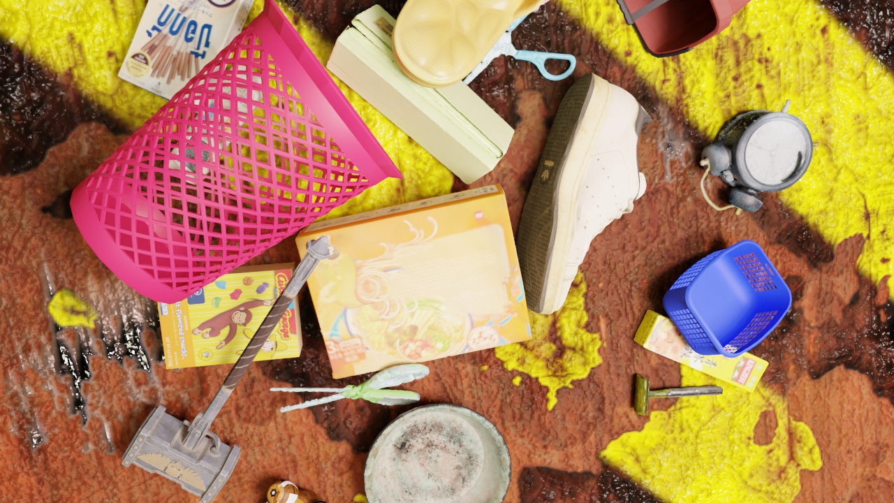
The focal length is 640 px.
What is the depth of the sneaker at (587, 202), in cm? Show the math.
Edges: (620, 86), (539, 314)
Real size across the view ~ 24.5 cm
Size in pixels = sqrt((620 - 539)**2 + (314 - 86)**2) = 242 px
Distance from the camera = focal length * real size / size in pixels = 640 * 24.5 / 242 = 64.8 cm
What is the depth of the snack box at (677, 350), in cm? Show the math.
Edges: (639, 325), (760, 378)
Real size across the view ~ 14.8 cm
Size in pixels = sqrt((760 - 639)**2 + (378 - 325)**2) = 132 px
Distance from the camera = focal length * real size / size in pixels = 640 * 14.8 / 132 = 71.8 cm
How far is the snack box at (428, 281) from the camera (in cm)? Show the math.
Edges: (312, 302), (517, 258)
Real size across the view ~ 20.5 cm
Size in pixels = sqrt((517 - 312)**2 + (302 - 258)**2) = 210 px
Distance from the camera = focal length * real size / size in pixels = 640 * 20.5 / 210 = 62.5 cm
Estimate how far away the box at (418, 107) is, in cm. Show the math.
Edges: (342, 31), (499, 161)
Real size across the view ~ 19.5 cm
Size in pixels = sqrt((499 - 342)**2 + (161 - 31)**2) = 204 px
Distance from the camera = focal length * real size / size in pixels = 640 * 19.5 / 204 = 61.2 cm
